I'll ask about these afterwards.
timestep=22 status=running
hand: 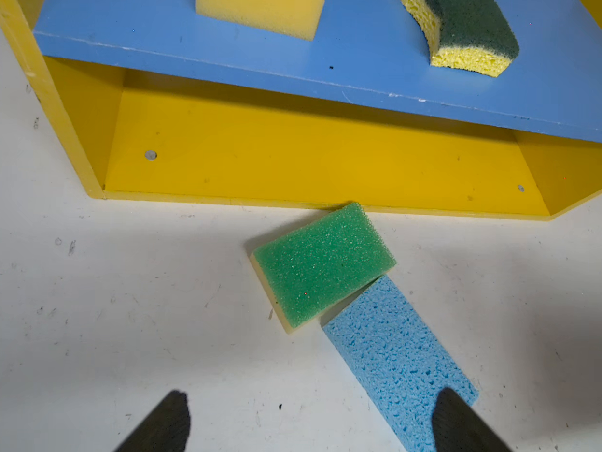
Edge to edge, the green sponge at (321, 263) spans seven centimetres.
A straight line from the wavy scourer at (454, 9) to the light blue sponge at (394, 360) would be twenty-five centimetres long.
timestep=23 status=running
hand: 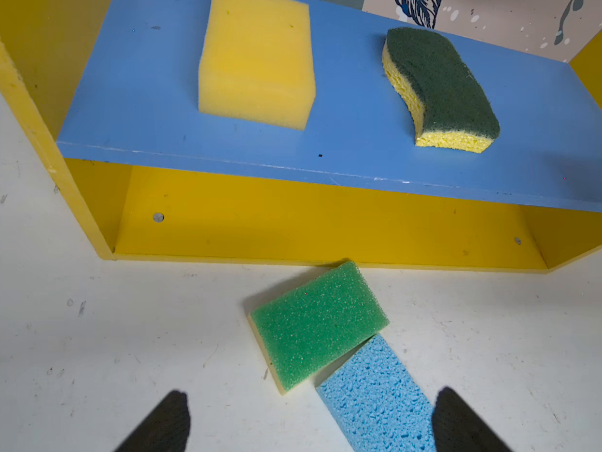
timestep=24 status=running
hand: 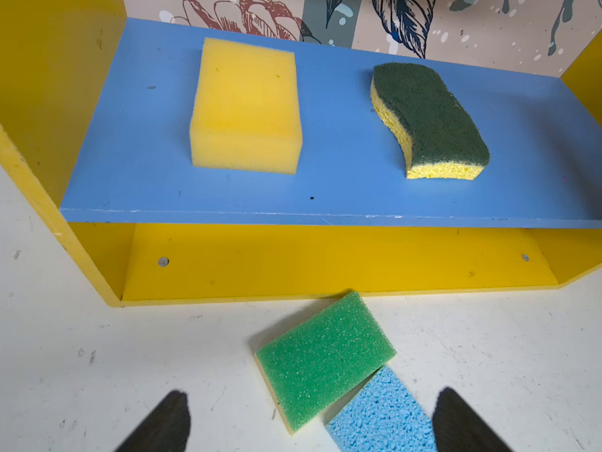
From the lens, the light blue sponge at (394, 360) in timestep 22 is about twenty-seven centimetres away.
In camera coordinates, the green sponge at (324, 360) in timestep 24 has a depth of twenty-nine centimetres.
